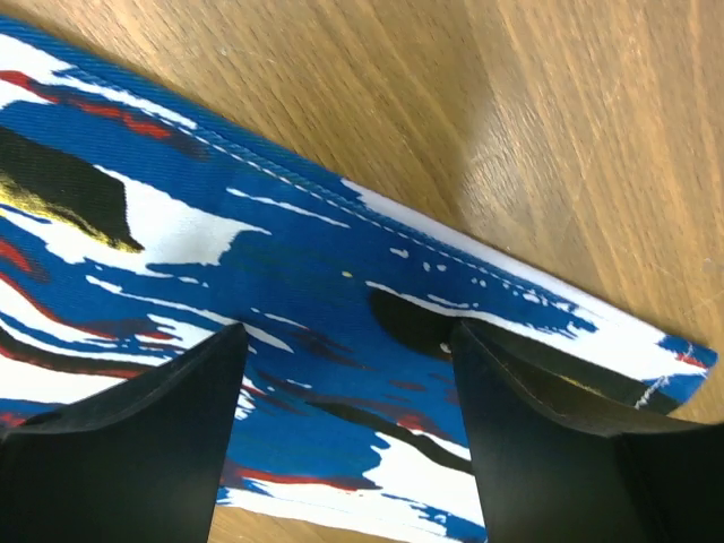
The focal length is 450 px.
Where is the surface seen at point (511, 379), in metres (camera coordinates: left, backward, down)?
(-0.031, -0.094, 0.022)

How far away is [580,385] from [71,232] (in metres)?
0.179

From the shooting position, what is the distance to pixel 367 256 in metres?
0.135

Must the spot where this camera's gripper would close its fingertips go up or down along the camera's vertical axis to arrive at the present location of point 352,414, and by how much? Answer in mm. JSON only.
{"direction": "down", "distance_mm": 35}

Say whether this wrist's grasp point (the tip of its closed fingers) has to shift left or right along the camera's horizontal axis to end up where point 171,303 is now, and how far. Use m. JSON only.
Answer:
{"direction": "left", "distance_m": 0.056}

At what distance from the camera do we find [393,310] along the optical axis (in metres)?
0.145

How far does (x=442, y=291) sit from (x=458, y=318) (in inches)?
0.49

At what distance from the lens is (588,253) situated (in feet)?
0.447

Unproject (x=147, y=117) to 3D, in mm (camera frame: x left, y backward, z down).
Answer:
(56, -113, -40)

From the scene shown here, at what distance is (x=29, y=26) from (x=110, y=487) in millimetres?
103

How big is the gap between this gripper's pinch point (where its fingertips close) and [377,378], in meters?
0.025

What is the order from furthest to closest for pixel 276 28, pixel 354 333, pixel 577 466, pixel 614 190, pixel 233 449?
pixel 233 449 > pixel 354 333 > pixel 614 190 > pixel 276 28 > pixel 577 466

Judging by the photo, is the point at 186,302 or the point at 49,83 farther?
the point at 186,302

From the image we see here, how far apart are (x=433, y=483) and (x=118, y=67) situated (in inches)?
7.56

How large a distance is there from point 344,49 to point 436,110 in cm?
2.7

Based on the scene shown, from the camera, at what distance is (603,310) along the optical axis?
147 millimetres

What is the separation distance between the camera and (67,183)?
121 mm

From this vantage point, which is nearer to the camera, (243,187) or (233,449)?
(243,187)

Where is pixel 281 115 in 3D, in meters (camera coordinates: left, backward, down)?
(0.022, -0.114, -0.041)

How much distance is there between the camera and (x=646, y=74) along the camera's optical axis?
0.109 meters

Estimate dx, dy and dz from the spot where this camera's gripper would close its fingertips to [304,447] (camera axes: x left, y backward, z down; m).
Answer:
(0.019, -0.032, 0.051)

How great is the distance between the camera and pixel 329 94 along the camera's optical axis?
4.38 inches

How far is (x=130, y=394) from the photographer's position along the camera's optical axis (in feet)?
0.289

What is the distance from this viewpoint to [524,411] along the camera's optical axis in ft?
0.272

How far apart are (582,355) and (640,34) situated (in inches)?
4.00

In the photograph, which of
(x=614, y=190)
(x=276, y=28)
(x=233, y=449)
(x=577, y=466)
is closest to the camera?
(x=577, y=466)

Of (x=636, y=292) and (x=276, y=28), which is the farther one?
(x=636, y=292)
